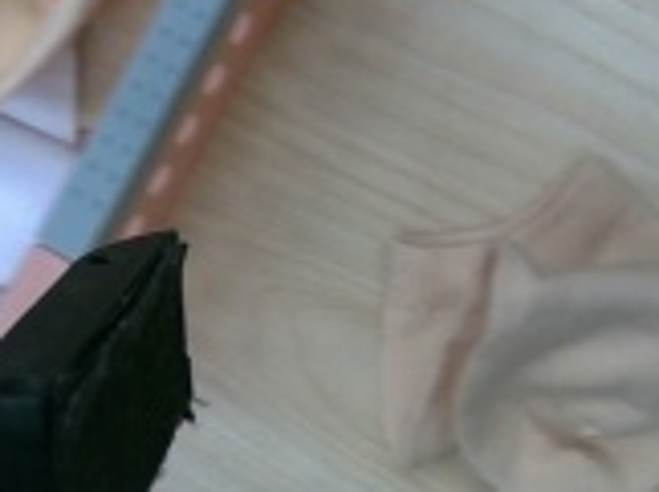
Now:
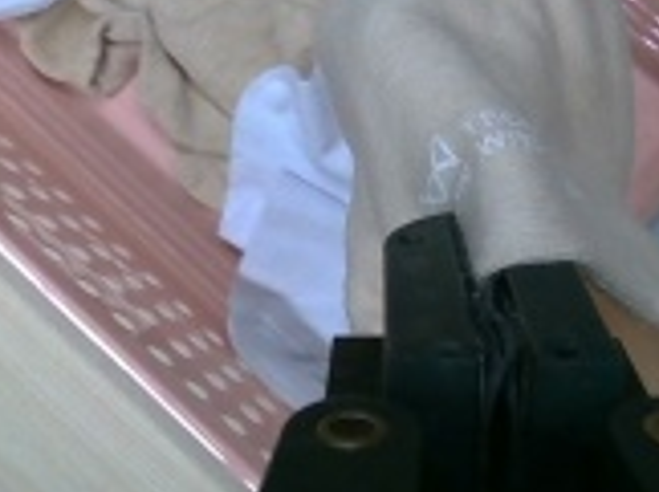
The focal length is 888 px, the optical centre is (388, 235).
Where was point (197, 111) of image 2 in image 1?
out of view
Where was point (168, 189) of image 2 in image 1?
out of view
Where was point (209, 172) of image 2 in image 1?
out of view
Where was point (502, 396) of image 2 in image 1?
on the gripper
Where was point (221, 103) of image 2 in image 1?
out of view
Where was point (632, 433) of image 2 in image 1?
on the gripper
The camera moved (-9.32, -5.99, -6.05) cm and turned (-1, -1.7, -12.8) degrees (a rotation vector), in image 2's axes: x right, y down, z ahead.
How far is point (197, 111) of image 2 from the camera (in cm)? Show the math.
In image 1: out of view, so can't triangulate
Depth by eye: about 31.6 cm
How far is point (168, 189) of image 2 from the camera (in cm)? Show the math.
In image 1: out of view, so can't triangulate
Depth by eye: about 33.2 cm
